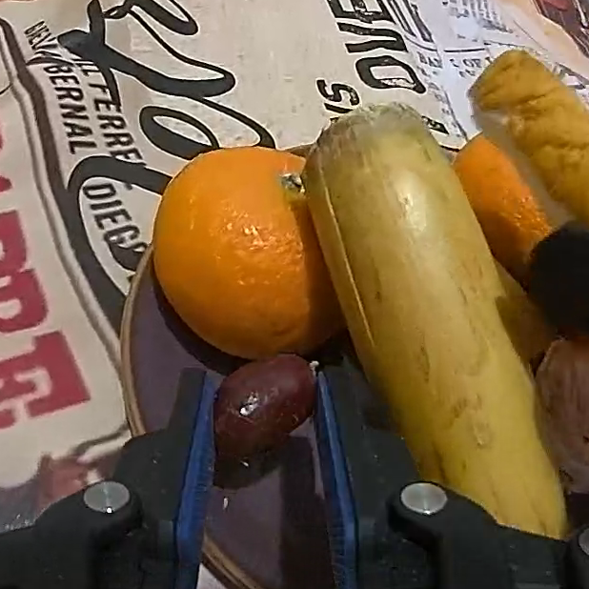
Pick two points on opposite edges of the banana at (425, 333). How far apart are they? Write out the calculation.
Actual size ≈ 3.2 cm
Edge pixels: (359, 357), (507, 305)
Size in the image = √((507 - 359)² + (357 - 305)²) = 157 px
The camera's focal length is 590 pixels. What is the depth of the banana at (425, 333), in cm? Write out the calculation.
Depth = focal length × actual size / size in the image = 590 × 3.2 / 157 = 12.0 cm
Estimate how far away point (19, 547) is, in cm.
6.8
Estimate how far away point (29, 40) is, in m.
0.286
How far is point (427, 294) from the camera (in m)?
0.112
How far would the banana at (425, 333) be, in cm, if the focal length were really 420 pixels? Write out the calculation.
Depth = focal length × actual size / size in the image = 420 × 3.2 / 157 = 8.6 cm
